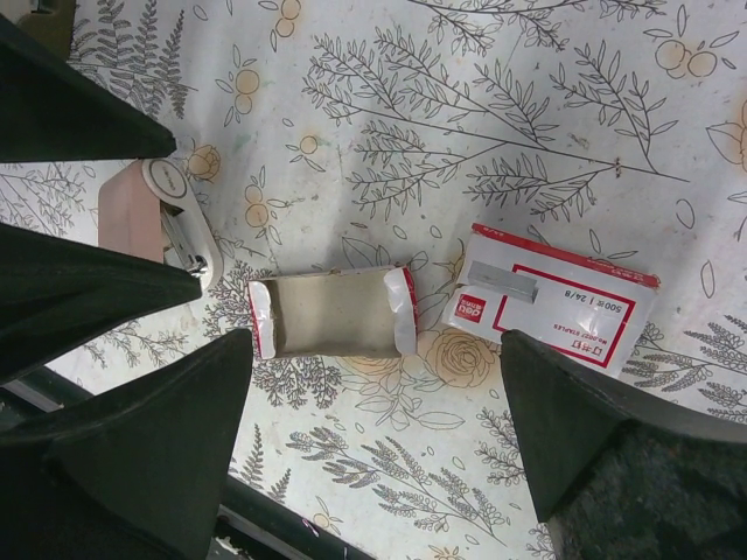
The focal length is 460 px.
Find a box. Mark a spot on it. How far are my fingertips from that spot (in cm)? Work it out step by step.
Where the fingertips would meet: pixel (375, 342), depth ≈ 14.9 cm
Box: pixel (579, 303), depth ≈ 16.2 cm
Forward = object depth − fingertip depth = 16.2 − 14.9 = 1.3 cm
Right of the fingertips ≈ 7.2 cm
Down from the fingertips ≈ -1.2 cm
Total distance = √(forward² + right² + down²) = √(1.3² + 7.2² + (-1.2)²) = 7.4 cm
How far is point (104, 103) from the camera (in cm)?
17.9
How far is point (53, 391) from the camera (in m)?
0.291
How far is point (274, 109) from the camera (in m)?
0.206
